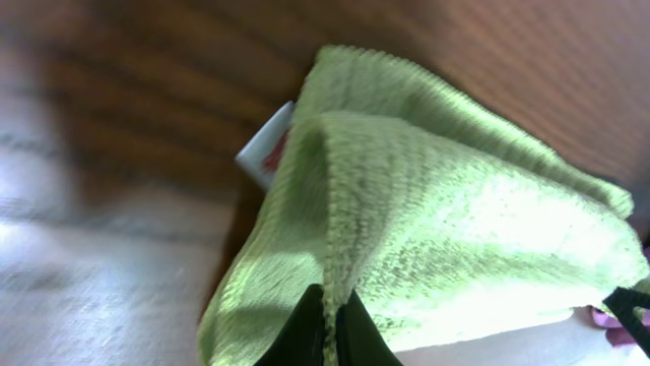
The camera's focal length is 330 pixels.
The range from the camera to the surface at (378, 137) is 4 inches.
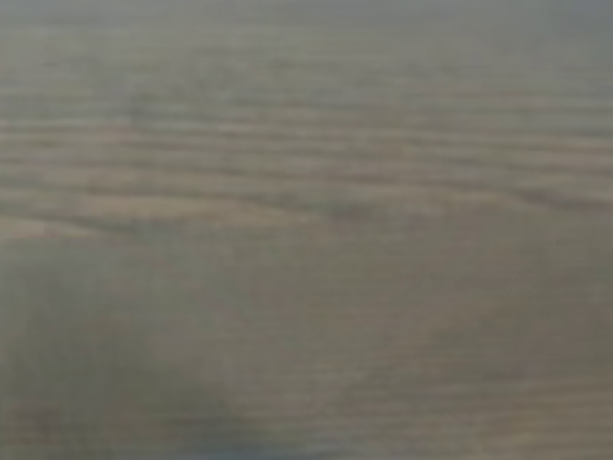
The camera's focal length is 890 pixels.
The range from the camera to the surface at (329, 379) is 11 inches.
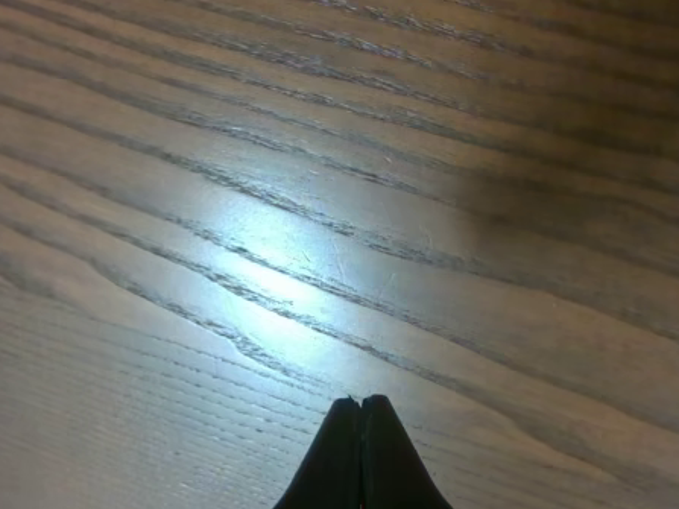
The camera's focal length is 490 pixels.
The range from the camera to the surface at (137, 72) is 5 inches.
